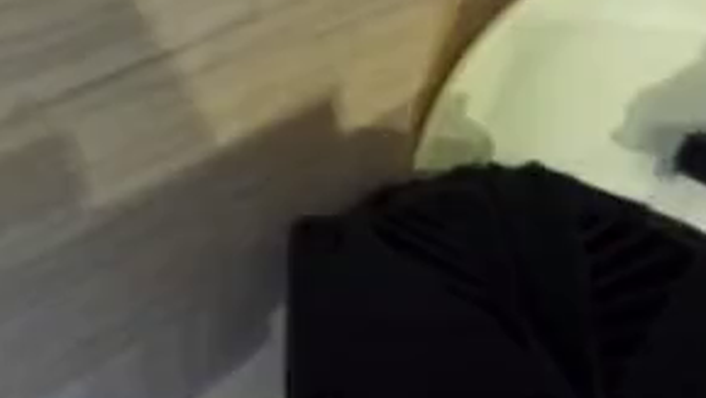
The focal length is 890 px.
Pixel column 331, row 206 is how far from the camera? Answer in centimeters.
17.9 cm.

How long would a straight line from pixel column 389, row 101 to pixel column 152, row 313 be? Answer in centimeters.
6.6 cm.

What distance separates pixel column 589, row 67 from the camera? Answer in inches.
7.9 in.

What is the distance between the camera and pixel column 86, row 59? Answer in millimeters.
115 mm.

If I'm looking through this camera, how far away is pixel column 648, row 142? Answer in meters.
0.218 m.

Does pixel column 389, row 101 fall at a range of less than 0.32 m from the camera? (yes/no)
Yes.

